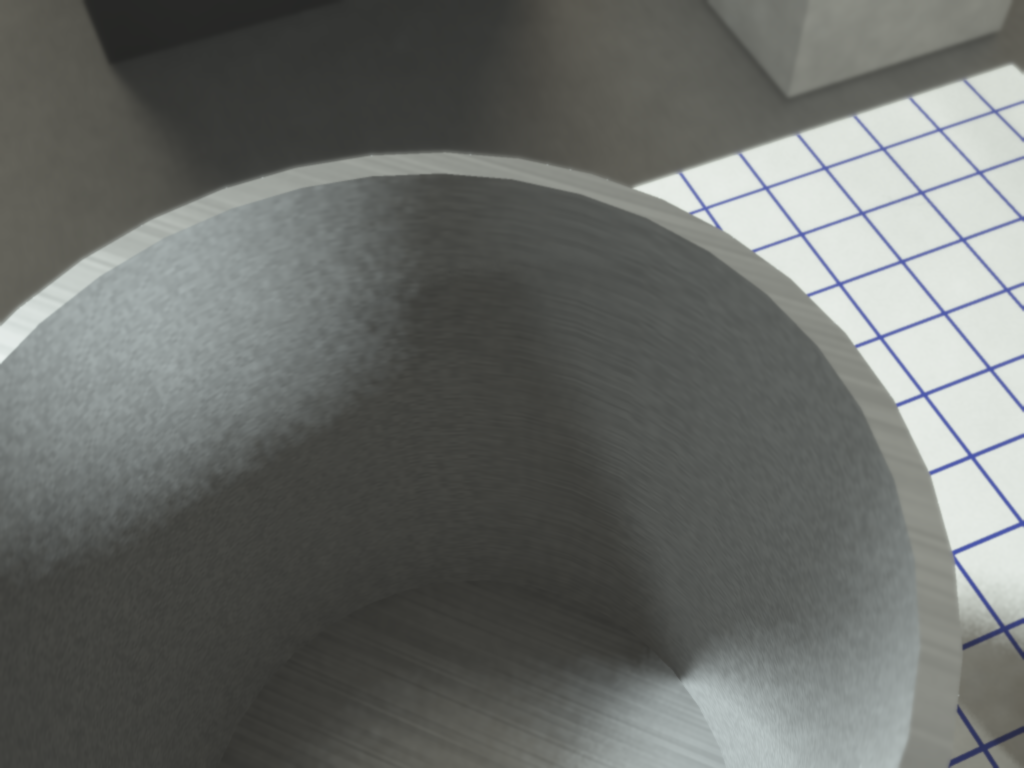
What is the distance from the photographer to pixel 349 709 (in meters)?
0.177

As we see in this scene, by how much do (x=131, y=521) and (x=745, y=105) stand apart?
126.9 cm

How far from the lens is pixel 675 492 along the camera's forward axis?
14.0 cm

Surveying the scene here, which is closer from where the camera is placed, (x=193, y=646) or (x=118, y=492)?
(x=118, y=492)

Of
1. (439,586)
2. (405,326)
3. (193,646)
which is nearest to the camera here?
(405,326)

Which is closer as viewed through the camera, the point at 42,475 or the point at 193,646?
the point at 42,475

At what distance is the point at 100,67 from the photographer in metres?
1.381

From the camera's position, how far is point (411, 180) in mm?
111

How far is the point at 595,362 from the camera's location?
5.10 inches

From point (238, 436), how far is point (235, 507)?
0.045ft

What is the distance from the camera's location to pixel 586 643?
0.598 feet

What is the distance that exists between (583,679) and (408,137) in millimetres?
1171

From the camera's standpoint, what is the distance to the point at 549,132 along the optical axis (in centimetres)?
129.0

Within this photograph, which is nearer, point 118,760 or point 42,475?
point 42,475

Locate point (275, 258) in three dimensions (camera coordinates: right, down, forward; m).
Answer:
(-0.025, -0.013, 0.116)

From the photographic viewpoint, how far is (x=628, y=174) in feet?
4.093

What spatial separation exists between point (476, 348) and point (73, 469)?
0.047 metres

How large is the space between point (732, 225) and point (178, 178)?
1.130 metres

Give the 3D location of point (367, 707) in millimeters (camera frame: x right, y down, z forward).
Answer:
(-23, 52, 177)

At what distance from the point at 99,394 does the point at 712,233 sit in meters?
0.063

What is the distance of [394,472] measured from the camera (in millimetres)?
157

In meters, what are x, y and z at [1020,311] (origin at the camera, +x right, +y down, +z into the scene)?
(0.102, -0.015, 0.224)

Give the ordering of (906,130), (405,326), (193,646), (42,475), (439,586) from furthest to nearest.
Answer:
(906,130) > (439,586) > (193,646) > (405,326) > (42,475)
